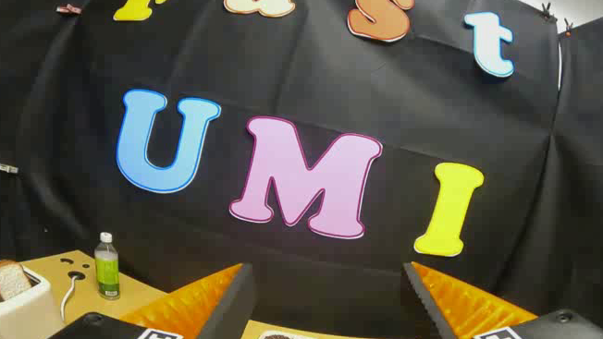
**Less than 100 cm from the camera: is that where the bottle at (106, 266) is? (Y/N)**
Y.

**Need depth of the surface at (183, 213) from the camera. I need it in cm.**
It's 79.0 cm away.

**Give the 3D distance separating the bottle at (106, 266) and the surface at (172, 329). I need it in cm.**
The distance is about 70.7 cm.

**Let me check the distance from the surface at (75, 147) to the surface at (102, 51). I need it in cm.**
My estimate is 38.5 cm.

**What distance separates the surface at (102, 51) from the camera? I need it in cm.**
Somewhere near 81.1 cm.

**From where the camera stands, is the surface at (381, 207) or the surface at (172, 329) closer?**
The surface at (172, 329) is in front.

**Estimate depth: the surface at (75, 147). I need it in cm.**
Roughly 81.2 cm from the viewpoint.

